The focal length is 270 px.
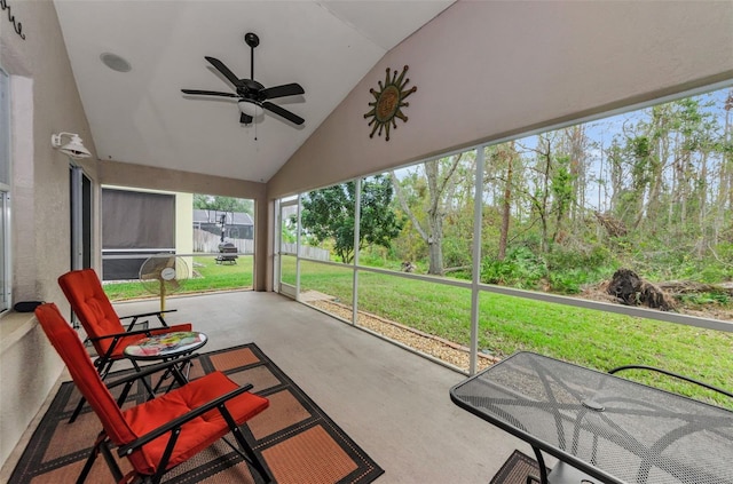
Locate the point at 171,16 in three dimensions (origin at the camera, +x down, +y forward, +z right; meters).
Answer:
(-2.32, 2.81, -2.01)

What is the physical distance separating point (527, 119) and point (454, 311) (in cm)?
253

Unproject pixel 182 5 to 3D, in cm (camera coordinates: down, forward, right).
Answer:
(-235, 271, -182)

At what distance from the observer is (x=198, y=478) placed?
4.93ft

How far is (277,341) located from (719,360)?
3.86 metres

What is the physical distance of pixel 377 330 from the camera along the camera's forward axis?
14.0 feet

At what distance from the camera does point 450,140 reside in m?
2.74

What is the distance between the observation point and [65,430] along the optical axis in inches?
72.2

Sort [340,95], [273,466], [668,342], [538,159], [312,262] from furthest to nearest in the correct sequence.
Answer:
[312,262], [340,95], [538,159], [668,342], [273,466]

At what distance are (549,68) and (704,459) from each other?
2.39 m

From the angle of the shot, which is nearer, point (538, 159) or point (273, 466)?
point (273, 466)

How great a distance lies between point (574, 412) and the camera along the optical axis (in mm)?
1177

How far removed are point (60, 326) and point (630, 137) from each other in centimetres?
362

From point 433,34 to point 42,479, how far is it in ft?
14.8

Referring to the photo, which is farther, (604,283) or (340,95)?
(340,95)

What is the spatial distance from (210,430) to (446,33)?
375cm

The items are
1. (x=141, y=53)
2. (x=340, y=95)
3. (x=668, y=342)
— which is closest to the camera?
(x=668, y=342)

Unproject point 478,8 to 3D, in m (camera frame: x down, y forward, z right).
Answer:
(-2.15, 2.52, 1.03)

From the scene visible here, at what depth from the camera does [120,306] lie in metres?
4.85

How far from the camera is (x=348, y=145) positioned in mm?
4090

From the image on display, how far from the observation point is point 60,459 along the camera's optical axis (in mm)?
1599

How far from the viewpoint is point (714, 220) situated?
5.62 feet

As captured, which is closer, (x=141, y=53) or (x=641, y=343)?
(x=641, y=343)
